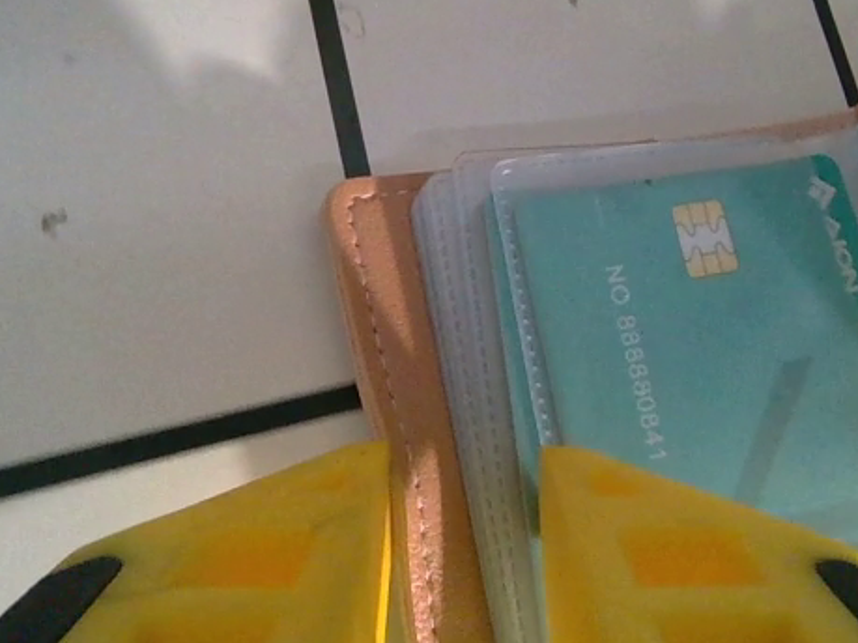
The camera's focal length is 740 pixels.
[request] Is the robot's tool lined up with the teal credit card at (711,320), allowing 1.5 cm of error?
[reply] No
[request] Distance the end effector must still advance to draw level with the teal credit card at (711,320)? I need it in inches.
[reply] About 0.7 in
